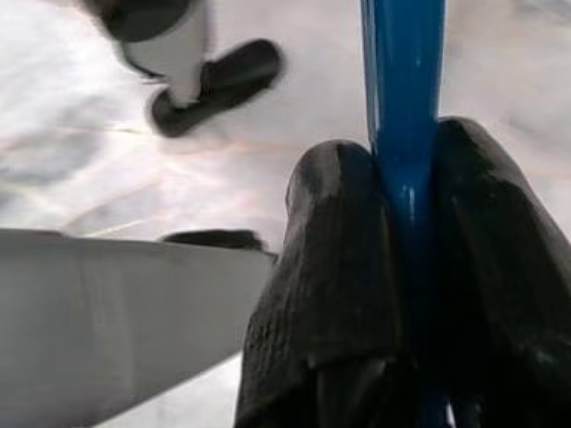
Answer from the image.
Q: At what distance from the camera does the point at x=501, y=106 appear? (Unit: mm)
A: 746 millimetres
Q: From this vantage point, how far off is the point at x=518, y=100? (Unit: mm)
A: 742 millimetres
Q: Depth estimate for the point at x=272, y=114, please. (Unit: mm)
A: 789 millimetres
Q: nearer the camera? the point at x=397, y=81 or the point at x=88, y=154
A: The point at x=397, y=81
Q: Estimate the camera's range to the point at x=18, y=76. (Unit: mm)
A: 858 millimetres
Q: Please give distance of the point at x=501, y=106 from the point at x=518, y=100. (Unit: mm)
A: 22 millimetres
